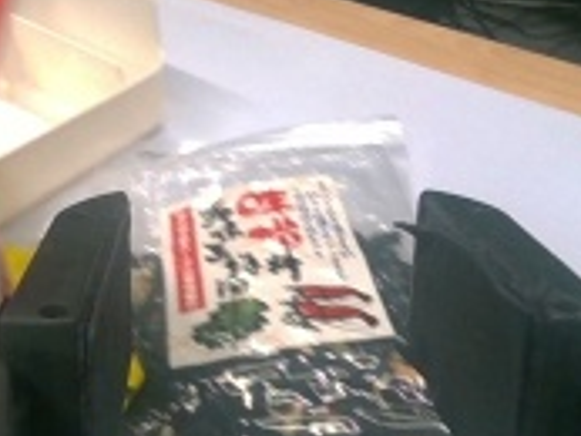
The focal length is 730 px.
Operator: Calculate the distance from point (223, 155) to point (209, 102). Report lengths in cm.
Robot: about 8.8 cm
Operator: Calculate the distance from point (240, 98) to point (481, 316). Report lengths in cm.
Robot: about 45.5 cm
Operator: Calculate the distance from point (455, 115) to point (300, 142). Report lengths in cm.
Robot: about 11.3 cm
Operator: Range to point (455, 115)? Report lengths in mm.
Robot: about 499 mm
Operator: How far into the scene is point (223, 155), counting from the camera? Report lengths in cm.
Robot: about 44.6 cm
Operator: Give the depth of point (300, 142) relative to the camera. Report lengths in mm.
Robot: about 456 mm
